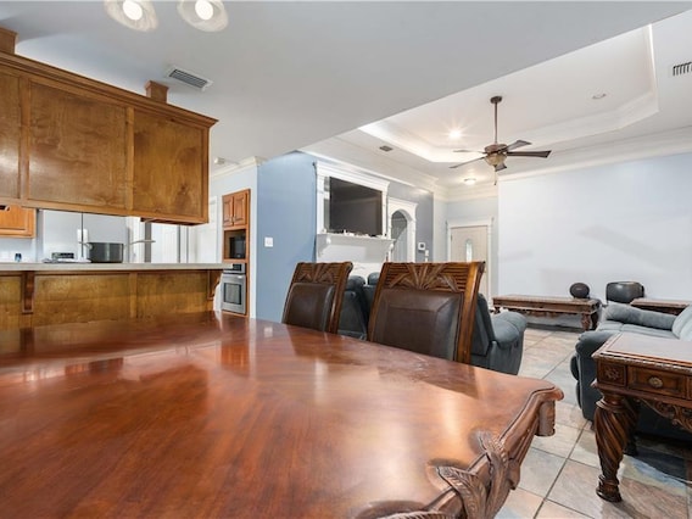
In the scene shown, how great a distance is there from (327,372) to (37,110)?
8.30ft

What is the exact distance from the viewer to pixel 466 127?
201 inches

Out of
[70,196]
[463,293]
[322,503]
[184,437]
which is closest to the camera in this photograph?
[322,503]

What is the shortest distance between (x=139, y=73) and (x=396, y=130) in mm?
3558

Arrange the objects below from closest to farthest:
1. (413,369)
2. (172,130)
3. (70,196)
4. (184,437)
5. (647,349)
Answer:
(184,437) < (413,369) < (647,349) < (70,196) < (172,130)

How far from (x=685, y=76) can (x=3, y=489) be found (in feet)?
16.6

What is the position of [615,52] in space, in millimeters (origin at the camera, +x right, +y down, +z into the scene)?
(2542, -1953, 3384)

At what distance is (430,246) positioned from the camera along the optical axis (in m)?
7.47

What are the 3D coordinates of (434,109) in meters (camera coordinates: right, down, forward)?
(1.12, -1.92, 4.47)

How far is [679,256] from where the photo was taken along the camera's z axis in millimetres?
5020

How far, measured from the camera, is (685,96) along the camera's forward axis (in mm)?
3837

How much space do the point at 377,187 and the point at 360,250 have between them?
1.18 meters

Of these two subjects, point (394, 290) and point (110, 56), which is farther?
point (110, 56)

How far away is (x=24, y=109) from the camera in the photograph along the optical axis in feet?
6.60

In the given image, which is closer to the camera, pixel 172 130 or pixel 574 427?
pixel 574 427

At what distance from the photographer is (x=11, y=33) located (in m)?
1.96

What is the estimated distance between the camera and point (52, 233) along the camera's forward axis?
4167 mm

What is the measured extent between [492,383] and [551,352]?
4020mm

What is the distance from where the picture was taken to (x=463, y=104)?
4344 mm

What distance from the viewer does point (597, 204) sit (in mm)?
5696

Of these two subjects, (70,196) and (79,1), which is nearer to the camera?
(79,1)

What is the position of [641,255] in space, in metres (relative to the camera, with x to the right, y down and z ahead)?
(4.35, -0.07, 5.30)

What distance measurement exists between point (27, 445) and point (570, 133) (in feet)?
20.8
